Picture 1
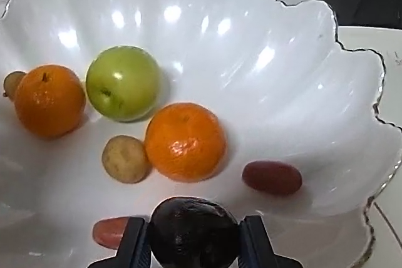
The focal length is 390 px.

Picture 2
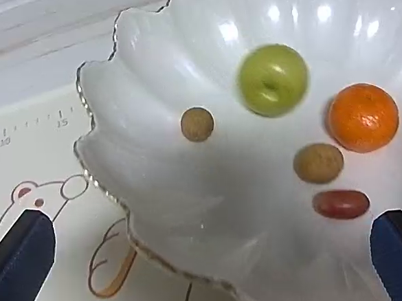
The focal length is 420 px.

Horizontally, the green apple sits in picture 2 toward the right.
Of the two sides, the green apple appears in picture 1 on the left.
